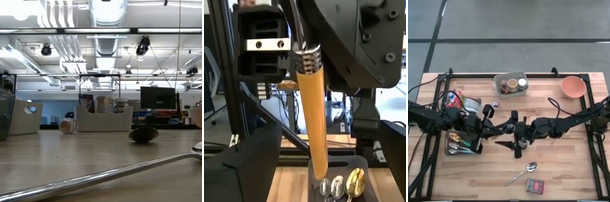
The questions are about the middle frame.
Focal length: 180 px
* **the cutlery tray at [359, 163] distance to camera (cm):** 44.7
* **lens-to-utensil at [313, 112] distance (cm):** 8.0
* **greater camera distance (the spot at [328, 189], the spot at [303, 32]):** spot at [328, 189]
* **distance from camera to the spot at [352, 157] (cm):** 45.7
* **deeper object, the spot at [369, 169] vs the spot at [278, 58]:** spot at [369, 169]
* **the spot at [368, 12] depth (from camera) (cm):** 9.4
